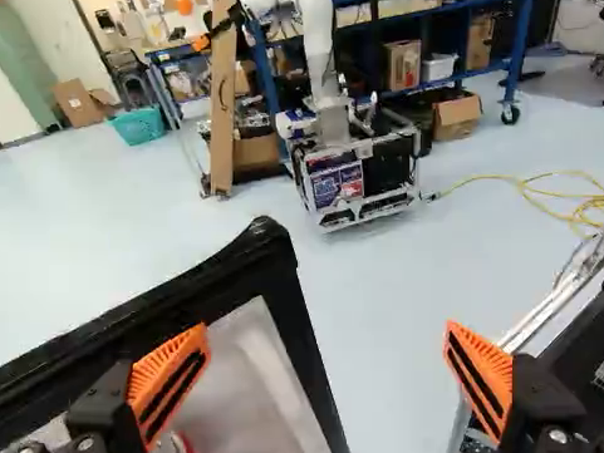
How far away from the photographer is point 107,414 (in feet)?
0.334

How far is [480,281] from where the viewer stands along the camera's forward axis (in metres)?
1.132

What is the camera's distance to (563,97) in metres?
2.576

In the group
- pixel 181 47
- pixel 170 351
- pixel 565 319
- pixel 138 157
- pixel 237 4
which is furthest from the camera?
pixel 181 47

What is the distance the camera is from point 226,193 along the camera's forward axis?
2.204 metres

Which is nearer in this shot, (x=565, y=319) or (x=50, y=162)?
(x=565, y=319)

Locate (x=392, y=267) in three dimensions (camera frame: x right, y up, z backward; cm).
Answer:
(40.3, -18.5, -129.3)

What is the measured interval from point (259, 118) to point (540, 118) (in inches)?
84.79

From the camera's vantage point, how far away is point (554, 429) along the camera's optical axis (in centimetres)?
9.2

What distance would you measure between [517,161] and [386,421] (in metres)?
1.839

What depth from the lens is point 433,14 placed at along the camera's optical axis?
2180 millimetres

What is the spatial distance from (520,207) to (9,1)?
7.379 metres

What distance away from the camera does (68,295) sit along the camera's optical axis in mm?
1612

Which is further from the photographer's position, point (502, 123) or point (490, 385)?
point (502, 123)

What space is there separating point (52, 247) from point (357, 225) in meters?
2.049

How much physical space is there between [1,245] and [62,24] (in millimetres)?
4838

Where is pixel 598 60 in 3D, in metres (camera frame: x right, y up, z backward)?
(3.017, 1.696, -2.975)

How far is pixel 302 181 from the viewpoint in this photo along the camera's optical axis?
1523 mm

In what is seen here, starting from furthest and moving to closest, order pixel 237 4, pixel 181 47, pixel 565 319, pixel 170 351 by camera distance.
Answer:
pixel 181 47
pixel 237 4
pixel 565 319
pixel 170 351

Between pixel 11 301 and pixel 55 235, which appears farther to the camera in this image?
pixel 55 235

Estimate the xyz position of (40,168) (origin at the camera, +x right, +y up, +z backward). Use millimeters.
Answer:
(-3156, 679, -3931)

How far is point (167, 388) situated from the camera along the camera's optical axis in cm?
13.4

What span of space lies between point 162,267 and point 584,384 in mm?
1720
